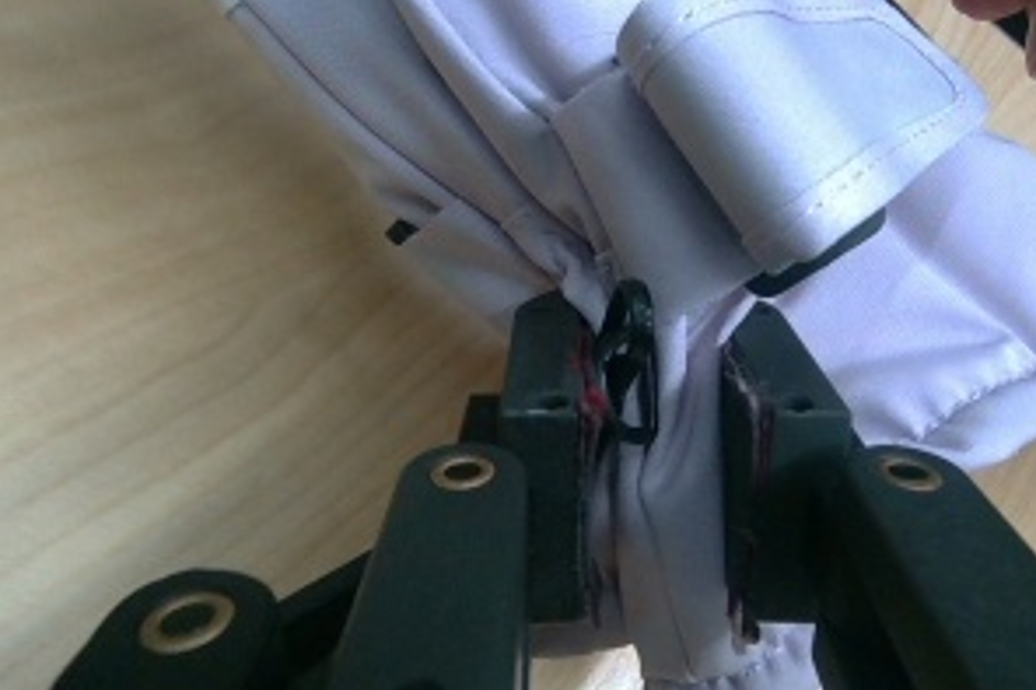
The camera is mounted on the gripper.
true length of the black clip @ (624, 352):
0.7 inches
